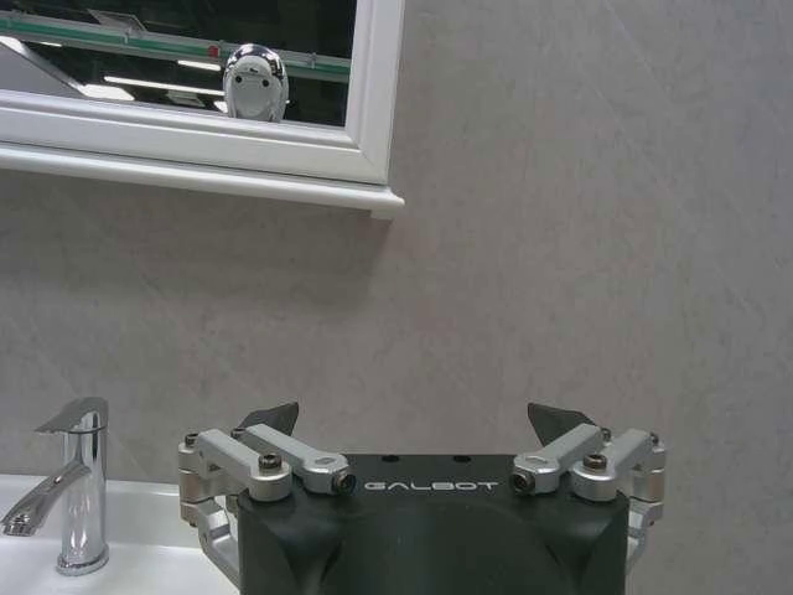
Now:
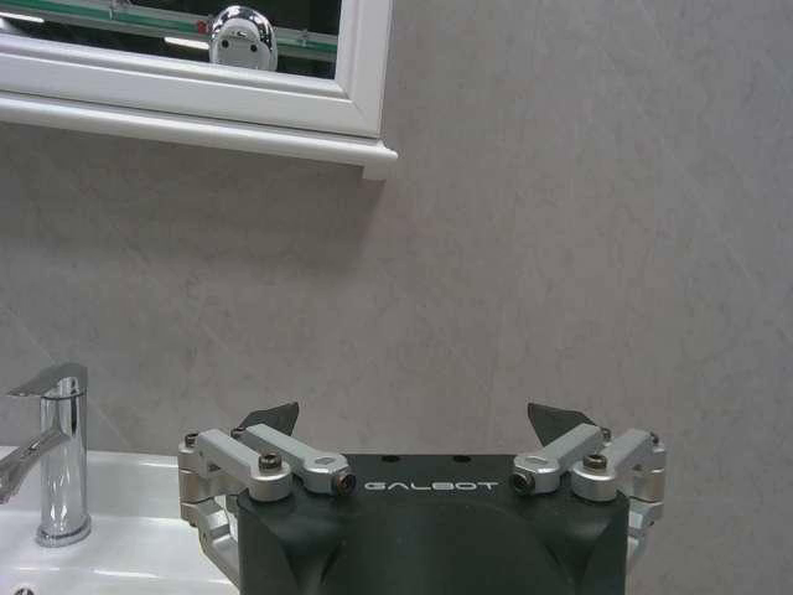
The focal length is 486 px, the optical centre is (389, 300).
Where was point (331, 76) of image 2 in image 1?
[341, 122]
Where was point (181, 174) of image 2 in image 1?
[198, 215]
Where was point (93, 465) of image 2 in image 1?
[112, 494]
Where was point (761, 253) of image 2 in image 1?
[760, 286]
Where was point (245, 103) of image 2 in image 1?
[260, 154]
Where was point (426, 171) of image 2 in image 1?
[432, 210]
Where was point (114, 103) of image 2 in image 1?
[137, 155]
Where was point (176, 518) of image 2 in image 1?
[191, 545]
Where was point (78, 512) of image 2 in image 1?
[97, 540]
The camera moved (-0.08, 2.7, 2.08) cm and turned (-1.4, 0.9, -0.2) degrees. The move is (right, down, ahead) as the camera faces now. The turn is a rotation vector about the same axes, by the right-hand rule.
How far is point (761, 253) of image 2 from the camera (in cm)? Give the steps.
Match in image 1: (760, 286)
Lens distortion: small
Without the rotation = (760, 286) rotated by (1.4, -0.9, 0.2) degrees = (748, 276)
Parallax in y = 276 − 253 = 23 px
Pixels from centre = 276 − 300 = -24 px
Depth = (focal length × move down − pixels from centre × move ahead) ÷ parallax = (486 × 2.7 − (-24) × 2.08) ÷ 23 = (1312.2 − (-49.92)) ÷ 23 = 1362.12 ÷ 23 = 59.2 cm
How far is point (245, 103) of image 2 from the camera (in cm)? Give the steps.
Match in image 1: (260, 154)
Lens distortion: small
Without the rotation = (260, 154) rotated by (1.4, -0.9, 0.2) degrees = (251, 140)
Parallax in y = 140 − 103 = 37 px
Pixels from centre = 140 − 300 = -160 px
Depth = (focal length × move down − pixels from centre × move ahead) ÷ parallax = (486 × 2.7 − (-160) × 2.08) ÷ 37 = (1312.2 − (-332.8)) ÷ 37 = 1645 ÷ 37 = 44.5 cm
